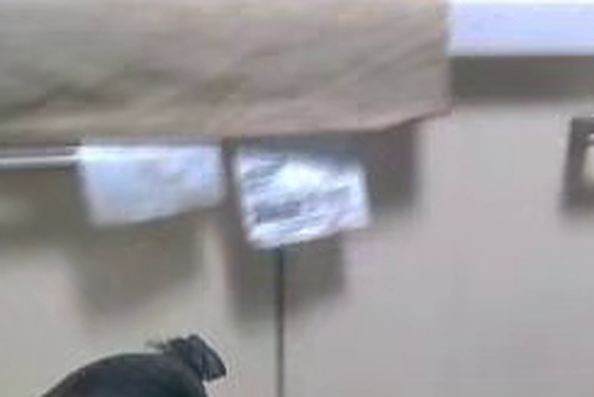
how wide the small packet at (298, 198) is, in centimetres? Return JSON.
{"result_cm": 5.3}

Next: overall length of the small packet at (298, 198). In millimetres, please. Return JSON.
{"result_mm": 75}

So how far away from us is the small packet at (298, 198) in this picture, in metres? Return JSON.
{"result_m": 0.577}

